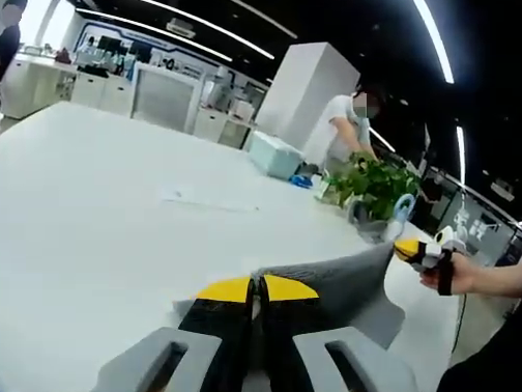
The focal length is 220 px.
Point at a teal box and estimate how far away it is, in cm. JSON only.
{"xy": [277, 155], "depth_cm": 87.3}
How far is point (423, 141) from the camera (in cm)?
164.9
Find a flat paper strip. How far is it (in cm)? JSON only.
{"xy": [200, 200], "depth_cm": 45.4}
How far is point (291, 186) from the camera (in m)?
0.904
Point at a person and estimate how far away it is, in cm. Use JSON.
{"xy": [345, 127], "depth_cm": 148.3}
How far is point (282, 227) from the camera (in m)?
0.506
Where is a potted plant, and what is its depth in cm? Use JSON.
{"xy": [376, 192], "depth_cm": 75.6}
